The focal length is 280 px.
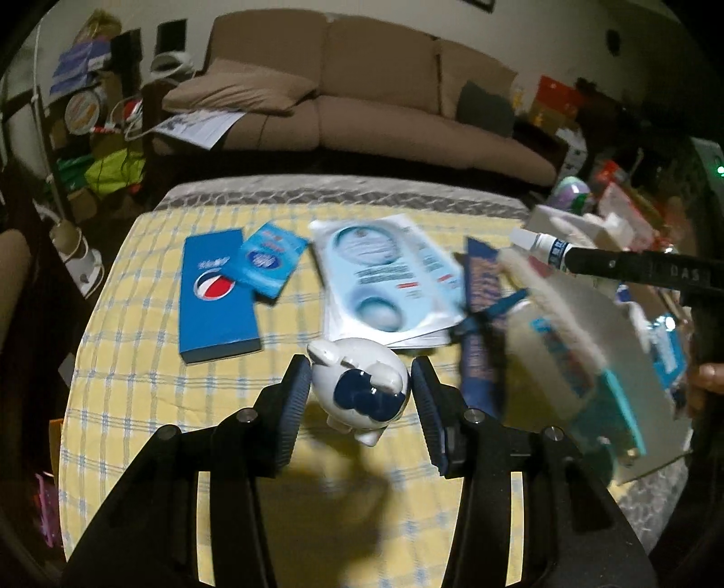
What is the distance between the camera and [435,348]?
0.28 m

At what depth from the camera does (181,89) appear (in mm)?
645

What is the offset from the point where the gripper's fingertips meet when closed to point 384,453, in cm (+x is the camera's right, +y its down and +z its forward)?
(2.0, 9.7, 6.8)

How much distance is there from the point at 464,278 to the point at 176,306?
33.2 cm

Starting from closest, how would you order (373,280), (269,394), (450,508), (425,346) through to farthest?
(269,394)
(450,508)
(425,346)
(373,280)

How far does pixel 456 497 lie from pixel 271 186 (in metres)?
0.50

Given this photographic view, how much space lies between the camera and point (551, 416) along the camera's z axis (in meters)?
0.24

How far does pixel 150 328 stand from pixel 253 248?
0.15 meters

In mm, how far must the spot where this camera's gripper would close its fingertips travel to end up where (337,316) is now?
130

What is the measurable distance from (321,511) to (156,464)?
16.2 cm

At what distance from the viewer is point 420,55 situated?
42.57 inches

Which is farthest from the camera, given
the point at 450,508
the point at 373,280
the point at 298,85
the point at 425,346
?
the point at 298,85

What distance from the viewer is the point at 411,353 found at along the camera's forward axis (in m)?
0.27

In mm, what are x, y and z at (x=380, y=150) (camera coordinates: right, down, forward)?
(73, -500, 905)

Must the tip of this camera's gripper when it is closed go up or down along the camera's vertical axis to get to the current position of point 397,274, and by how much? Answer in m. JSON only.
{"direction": "up", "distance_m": 0.053}

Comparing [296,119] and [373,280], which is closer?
[373,280]

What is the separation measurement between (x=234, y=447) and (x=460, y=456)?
0.206 ft

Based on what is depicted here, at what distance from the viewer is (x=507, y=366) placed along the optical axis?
27.6 cm

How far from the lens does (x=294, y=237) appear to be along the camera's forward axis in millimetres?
348

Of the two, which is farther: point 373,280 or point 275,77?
point 275,77

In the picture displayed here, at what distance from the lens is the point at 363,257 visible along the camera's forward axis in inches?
12.02

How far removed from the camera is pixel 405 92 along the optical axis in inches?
47.26

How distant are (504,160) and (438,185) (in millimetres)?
784

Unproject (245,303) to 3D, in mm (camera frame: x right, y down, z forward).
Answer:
(-107, 11, 245)

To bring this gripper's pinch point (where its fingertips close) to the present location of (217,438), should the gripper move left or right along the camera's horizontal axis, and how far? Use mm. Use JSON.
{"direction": "left", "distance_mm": 41}

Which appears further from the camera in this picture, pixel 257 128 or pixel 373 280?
pixel 257 128

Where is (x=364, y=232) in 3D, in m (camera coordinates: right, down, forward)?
(0.005, -0.071, 0.332)
